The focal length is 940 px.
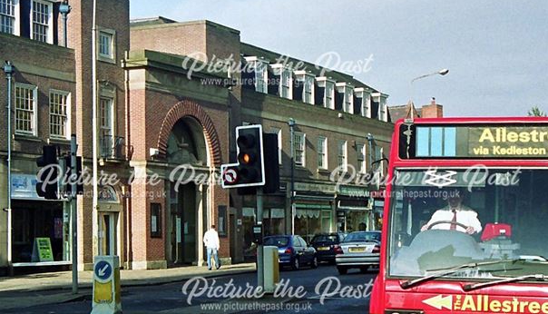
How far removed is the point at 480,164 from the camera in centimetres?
926

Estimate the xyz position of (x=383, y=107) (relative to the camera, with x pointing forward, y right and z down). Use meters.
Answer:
(67.20, 7.83, -3.54)

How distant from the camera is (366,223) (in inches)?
2381

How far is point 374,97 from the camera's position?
6597 cm

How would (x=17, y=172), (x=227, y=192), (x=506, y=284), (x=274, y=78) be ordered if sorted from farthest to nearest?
(x=274, y=78), (x=227, y=192), (x=17, y=172), (x=506, y=284)

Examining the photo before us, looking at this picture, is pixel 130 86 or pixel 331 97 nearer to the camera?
pixel 130 86

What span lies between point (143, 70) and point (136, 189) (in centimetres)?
481

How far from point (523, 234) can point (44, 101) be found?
2767 cm

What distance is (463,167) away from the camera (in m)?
9.29

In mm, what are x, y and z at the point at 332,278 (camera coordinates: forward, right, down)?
(27063, 1695, 3507)

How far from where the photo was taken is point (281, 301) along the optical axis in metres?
18.8

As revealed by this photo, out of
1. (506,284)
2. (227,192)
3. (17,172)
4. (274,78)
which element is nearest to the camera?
(506,284)

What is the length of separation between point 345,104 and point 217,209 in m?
19.6

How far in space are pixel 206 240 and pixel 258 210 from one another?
15.7m

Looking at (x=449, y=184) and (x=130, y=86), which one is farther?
(x=130, y=86)

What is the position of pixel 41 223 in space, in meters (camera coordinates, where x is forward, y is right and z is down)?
(34.12, -8.47, 2.43)

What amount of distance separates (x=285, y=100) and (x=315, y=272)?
19563mm

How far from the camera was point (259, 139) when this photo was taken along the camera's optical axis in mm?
19284

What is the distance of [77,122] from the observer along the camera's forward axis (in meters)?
35.5

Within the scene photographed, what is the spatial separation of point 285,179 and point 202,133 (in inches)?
357

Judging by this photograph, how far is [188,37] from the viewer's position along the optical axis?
44.3 m

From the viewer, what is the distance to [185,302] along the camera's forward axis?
786 inches

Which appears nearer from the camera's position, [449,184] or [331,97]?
[449,184]
